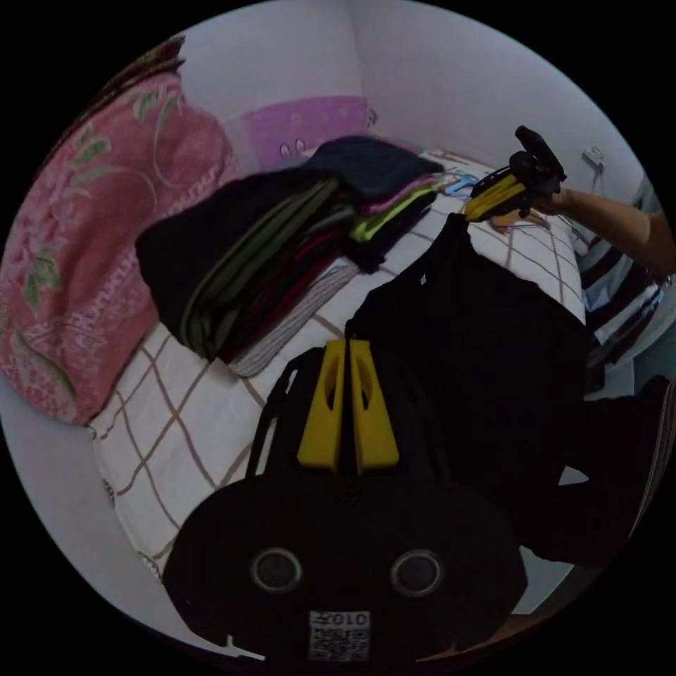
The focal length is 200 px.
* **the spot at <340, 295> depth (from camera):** 466 millimeters
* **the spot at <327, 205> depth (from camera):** 293 millimeters
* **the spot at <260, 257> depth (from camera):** 238 millimeters
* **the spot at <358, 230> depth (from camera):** 388 millimeters
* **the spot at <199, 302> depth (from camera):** 211 millimeters
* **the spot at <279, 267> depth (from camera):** 289 millimeters
